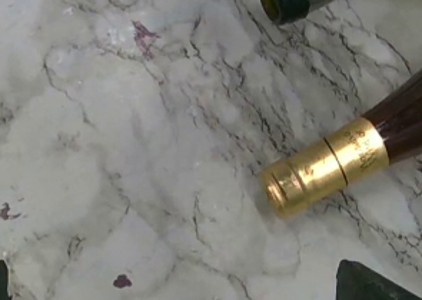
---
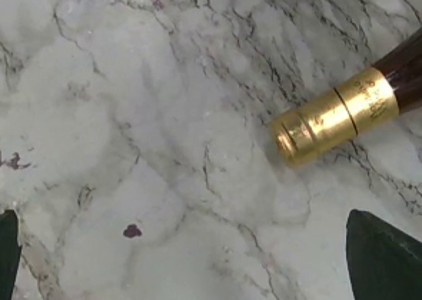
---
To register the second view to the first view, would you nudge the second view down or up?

Down

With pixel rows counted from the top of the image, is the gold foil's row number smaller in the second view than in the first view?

Yes

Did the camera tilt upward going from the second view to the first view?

Yes

